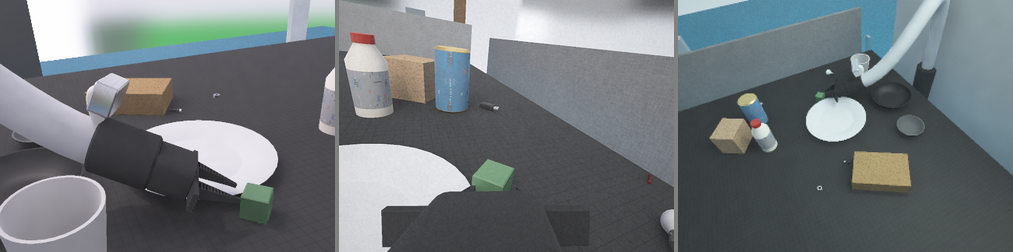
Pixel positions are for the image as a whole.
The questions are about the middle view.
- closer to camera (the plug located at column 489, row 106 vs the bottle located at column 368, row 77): The bottle.
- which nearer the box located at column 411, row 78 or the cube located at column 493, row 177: The cube.
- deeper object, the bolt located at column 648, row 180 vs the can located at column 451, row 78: The can.
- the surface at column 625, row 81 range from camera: 42 cm.
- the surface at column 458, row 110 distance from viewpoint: 37 cm.
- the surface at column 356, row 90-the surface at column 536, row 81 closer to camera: The surface at column 356, row 90.
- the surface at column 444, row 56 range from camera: 32 cm.
